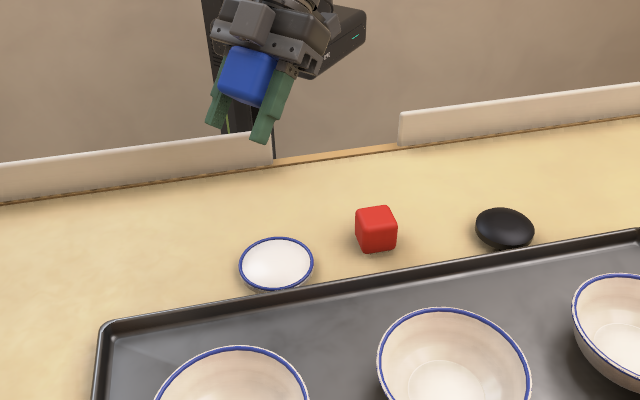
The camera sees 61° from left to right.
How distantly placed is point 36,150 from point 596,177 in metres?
1.859

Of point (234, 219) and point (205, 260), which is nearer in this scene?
point (205, 260)

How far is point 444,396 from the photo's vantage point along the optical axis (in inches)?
22.04

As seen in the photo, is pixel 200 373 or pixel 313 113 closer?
pixel 200 373

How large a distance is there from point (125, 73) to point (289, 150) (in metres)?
0.692

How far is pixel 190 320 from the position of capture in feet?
2.122

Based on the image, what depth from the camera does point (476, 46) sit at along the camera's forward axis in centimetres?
211.6

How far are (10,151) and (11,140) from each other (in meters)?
0.048

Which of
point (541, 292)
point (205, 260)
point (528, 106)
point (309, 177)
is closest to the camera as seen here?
point (541, 292)

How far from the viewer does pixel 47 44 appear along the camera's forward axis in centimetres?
176.2

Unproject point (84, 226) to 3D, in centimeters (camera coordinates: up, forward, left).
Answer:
(-3.9, 79.9, 34.9)

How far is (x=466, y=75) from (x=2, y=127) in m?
1.754

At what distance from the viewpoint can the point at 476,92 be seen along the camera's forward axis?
224.9 centimetres

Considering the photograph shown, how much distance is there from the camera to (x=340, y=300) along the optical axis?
2.206ft

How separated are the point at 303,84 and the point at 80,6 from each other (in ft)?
2.610

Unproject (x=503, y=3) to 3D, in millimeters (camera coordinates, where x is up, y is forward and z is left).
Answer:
(739, 2029, -690)

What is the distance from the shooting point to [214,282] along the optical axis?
70.7cm

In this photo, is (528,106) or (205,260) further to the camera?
(528,106)

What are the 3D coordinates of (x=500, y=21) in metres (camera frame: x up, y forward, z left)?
(0.686, 2.073, -0.694)

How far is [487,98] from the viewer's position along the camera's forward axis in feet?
7.481

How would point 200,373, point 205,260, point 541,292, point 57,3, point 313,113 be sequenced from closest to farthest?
point 200,373 → point 541,292 → point 205,260 → point 57,3 → point 313,113

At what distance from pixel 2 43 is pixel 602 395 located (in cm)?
189.4

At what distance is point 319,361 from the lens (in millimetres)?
604
